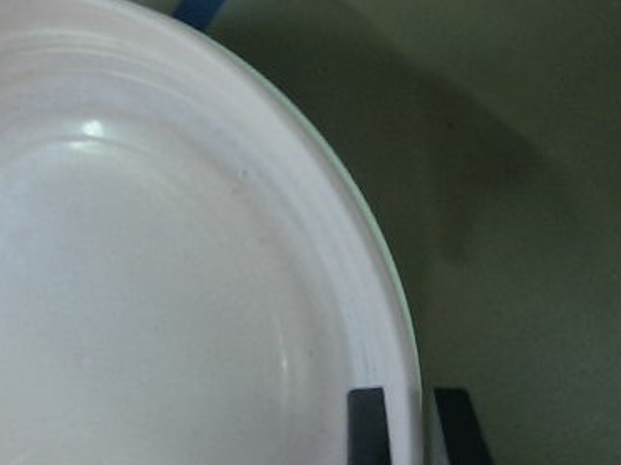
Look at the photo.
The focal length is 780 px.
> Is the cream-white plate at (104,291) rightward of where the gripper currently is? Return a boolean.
false
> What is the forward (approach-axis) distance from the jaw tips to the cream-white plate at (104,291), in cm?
approximately 5.4 cm
